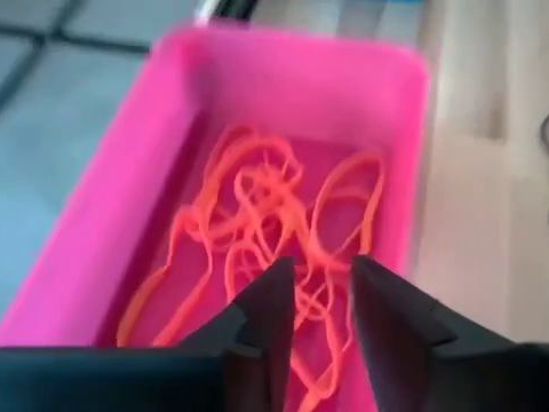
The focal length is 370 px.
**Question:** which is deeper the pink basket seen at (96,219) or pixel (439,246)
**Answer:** Farther: pixel (439,246)

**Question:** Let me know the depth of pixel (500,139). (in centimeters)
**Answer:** 21.3 centimeters, roughly.

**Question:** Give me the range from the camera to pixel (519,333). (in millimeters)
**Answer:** That's 165 millimeters.

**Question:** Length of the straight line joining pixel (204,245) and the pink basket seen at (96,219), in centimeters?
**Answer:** Roughly 5.7 centimeters.

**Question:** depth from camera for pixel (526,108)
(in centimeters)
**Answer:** I'd say 22.0 centimeters.

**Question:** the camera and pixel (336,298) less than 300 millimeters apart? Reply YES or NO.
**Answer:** YES

